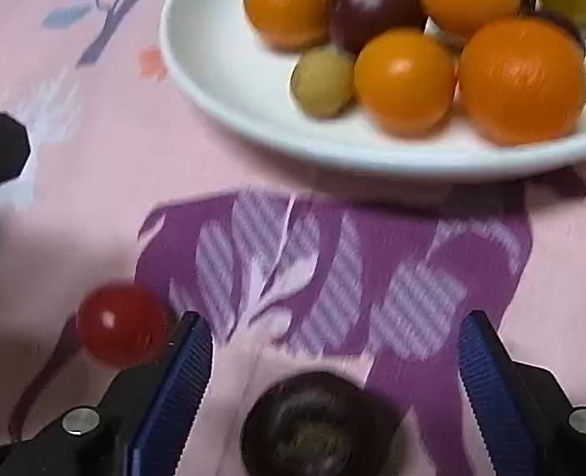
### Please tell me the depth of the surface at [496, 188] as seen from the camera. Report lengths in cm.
I'd estimate 17 cm.

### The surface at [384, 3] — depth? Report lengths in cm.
Maybe 18 cm.

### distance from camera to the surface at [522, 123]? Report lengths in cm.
15 cm, roughly.

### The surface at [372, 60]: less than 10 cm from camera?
No.

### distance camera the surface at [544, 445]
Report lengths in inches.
The camera is 3 in from the surface at [544, 445].

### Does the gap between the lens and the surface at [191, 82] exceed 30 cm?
No.

